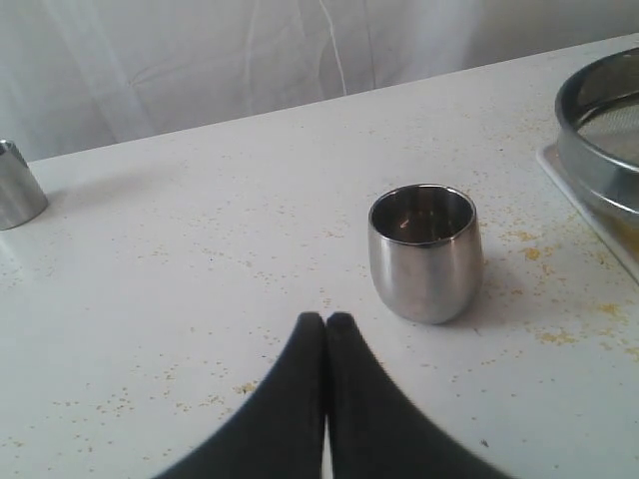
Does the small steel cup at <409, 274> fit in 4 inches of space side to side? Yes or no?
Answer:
Yes
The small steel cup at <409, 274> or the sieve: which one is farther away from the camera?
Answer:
The sieve
